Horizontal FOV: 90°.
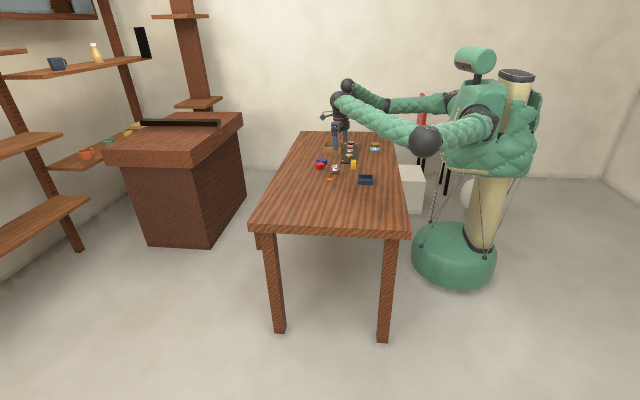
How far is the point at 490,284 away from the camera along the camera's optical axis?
206.3 cm

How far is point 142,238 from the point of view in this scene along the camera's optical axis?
2620mm

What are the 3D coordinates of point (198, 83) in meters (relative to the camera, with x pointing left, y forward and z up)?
(1.132, 3.003, 1.085)

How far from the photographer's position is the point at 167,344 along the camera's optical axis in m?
1.745

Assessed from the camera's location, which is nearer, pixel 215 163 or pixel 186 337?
pixel 186 337

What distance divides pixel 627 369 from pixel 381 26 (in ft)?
9.451

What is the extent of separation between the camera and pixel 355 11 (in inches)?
112.76

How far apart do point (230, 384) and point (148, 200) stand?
4.616 feet

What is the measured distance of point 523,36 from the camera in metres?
2.797

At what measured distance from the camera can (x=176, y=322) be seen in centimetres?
187.2

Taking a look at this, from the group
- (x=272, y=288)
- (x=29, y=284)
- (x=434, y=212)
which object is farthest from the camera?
(x=434, y=212)

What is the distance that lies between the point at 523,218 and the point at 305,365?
7.228 feet

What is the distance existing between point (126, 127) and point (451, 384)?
3562 millimetres

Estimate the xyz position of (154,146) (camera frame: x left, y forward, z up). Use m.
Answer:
(1.078, 2.100, 0.349)

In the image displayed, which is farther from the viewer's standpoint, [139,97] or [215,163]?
[139,97]

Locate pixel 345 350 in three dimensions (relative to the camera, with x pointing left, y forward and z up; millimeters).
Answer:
(-133, 1682, -785)

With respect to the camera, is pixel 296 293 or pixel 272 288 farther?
pixel 296 293

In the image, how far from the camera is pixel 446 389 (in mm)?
1492

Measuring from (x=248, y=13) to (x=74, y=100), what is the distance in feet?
5.520

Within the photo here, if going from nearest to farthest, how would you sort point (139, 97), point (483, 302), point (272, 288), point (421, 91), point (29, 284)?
point (272, 288), point (483, 302), point (29, 284), point (421, 91), point (139, 97)

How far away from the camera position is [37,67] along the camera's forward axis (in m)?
2.397

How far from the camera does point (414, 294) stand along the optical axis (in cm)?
200.7

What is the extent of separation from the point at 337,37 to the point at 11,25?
242.4 centimetres
